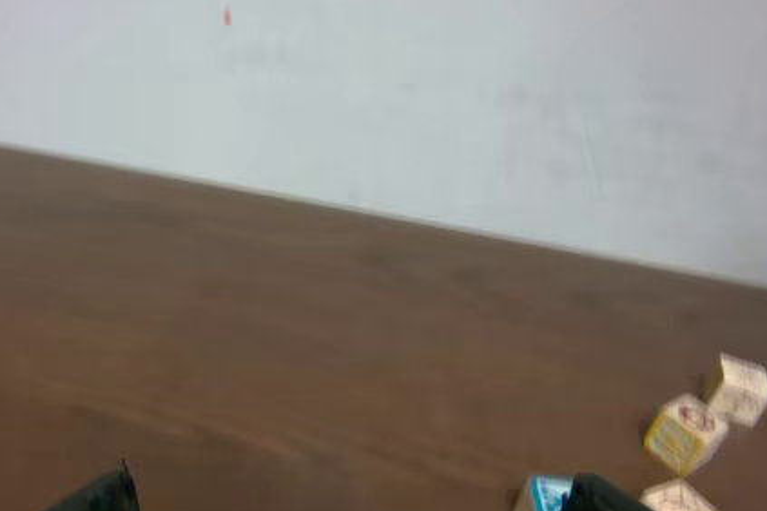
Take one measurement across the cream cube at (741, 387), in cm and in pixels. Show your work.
True size ~ 4.0 cm
Opposite edges: (731, 418), (749, 363)
Apparent size = sqrt((749 - 731)**2 + (418 - 363)**2) = 58 px
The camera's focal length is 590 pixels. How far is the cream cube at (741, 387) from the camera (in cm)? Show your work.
Depth = focal length * true size / apparent size = 590 * 4.0 / 58 = 40.7 cm
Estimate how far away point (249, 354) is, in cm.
39.3
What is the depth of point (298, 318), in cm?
43.9
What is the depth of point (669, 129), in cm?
53.2
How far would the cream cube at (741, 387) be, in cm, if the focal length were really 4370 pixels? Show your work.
Depth = focal length * true size / apparent size = 4370 * 4.0 / 58 = 301.4 cm
